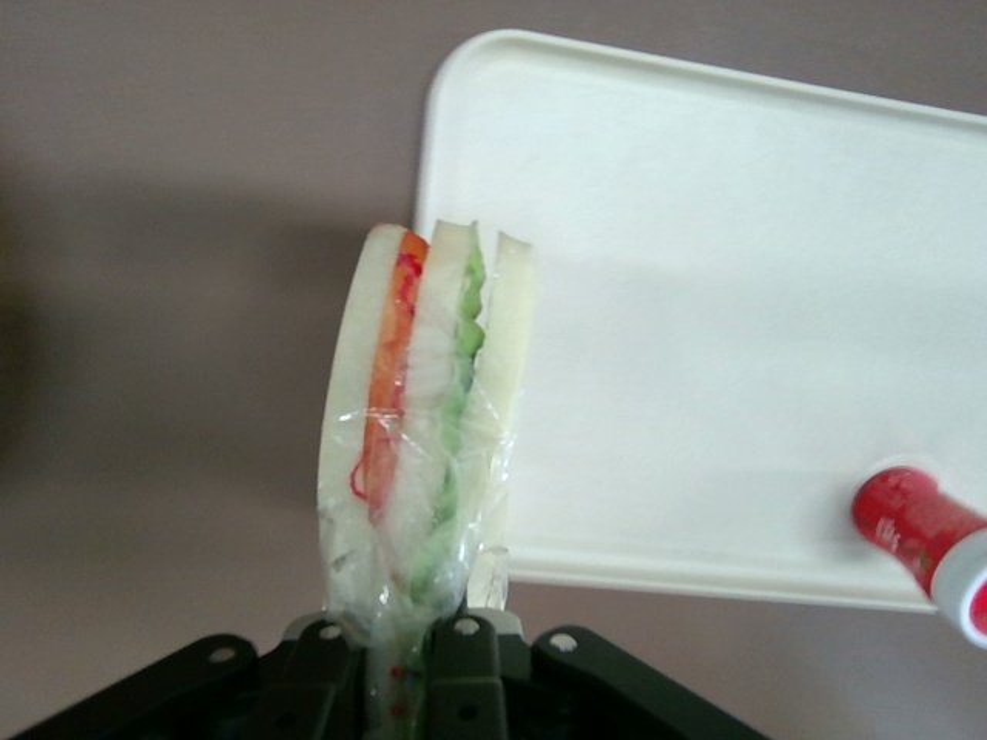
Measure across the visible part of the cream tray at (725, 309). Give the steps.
Physical span ≈ 27.9 cm
Opposite edges: (679, 592), (727, 71)
Span in the image = √((727 − 679)² + (592 − 71)²) = 523 px
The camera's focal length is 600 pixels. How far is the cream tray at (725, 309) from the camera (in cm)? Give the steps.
Distance from the camera = focal length × physical span ÷ span in the image = 600 × 27.9 ÷ 523 = 32.0 cm
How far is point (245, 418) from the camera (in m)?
0.30
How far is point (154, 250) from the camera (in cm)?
27.7
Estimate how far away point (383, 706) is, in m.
0.12
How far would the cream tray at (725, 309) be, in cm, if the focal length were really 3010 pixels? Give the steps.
Distance from the camera = focal length × physical span ÷ span in the image = 3010 × 27.9 ÷ 523 = 160.6 cm
